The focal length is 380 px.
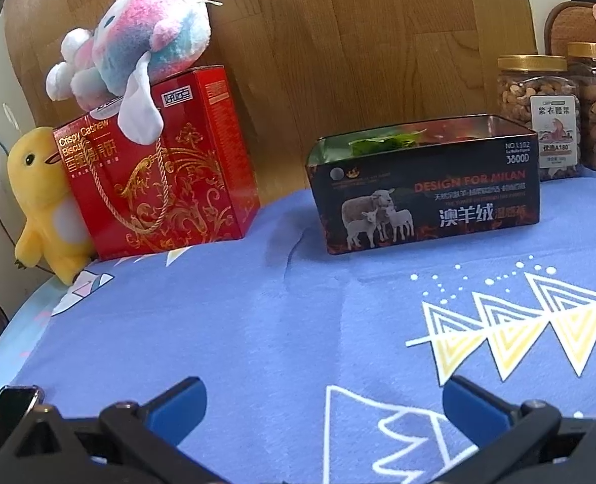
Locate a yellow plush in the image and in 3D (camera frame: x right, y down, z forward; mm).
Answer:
(47, 198), at (-323, -67, 407)

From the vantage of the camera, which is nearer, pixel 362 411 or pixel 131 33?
pixel 362 411

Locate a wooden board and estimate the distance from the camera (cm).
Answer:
[320,36], 42.0 cm

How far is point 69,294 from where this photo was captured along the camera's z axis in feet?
1.296

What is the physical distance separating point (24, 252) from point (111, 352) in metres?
0.259

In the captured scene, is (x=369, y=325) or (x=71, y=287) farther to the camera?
(x=71, y=287)

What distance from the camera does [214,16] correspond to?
0.416m

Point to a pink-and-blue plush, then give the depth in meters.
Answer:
(138, 41), 0.305 meters

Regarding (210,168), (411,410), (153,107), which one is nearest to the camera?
(411,410)

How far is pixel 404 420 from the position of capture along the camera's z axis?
0.546 feet

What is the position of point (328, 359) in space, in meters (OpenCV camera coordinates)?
(0.018, 0.070, 0.218)

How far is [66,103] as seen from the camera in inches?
18.26

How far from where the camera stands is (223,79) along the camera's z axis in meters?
0.415

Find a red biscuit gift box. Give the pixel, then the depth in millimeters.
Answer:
[163, 167], 387 millimeters

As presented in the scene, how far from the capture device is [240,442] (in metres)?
0.180

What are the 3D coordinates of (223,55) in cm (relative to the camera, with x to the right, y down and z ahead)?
(-9.9, -24.5, 44.2)

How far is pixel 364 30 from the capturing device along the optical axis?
41.0 centimetres

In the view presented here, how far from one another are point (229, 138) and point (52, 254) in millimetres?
285

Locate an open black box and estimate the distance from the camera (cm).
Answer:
(427, 203), 29.8 cm

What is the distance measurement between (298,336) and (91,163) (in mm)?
326

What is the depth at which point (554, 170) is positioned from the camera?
1.196 ft

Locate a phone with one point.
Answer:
(1,431)

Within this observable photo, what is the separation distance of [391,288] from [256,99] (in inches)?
12.93
